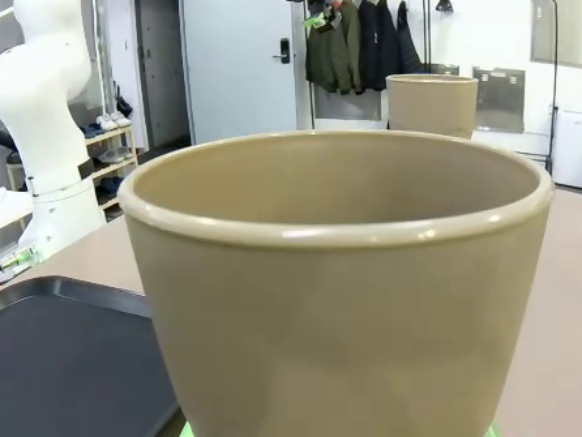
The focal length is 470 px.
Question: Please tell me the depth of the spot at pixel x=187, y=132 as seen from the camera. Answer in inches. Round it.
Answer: I'd say 215 inches.

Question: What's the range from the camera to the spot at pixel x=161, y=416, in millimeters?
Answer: Roughly 249 millimeters.

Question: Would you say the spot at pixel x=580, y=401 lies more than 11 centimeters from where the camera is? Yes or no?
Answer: yes

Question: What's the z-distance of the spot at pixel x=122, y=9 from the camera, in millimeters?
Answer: Close to 4543 millimeters.

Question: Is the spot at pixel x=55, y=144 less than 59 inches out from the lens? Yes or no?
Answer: yes

